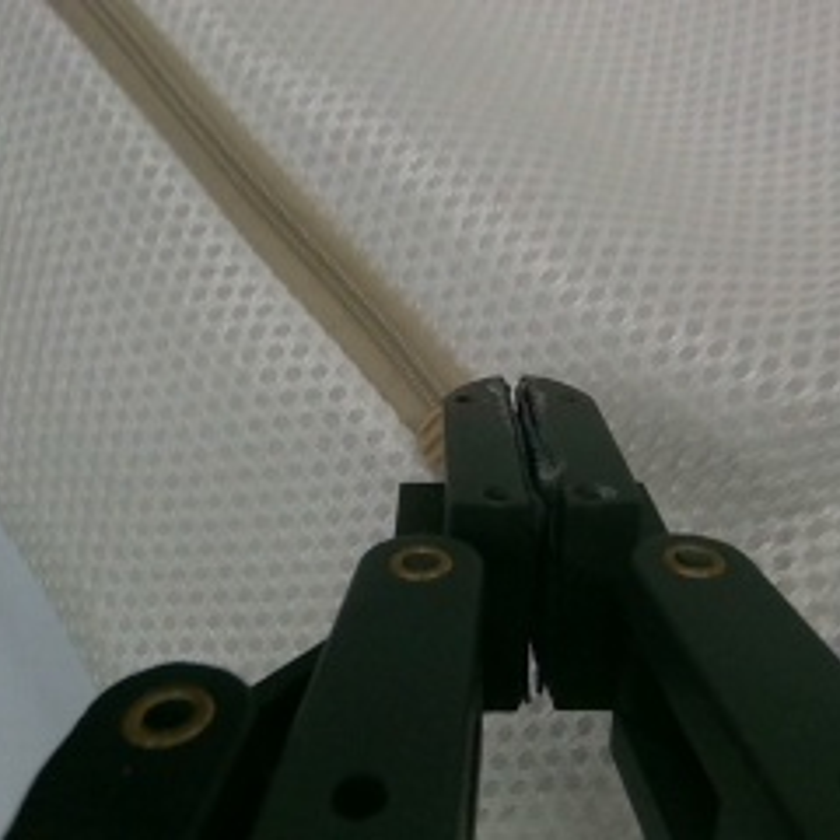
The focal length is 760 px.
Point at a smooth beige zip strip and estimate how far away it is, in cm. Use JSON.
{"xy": [411, 365], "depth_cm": 11.1}
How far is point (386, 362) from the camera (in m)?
0.112
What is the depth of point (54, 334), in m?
0.131
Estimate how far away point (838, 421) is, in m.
0.097
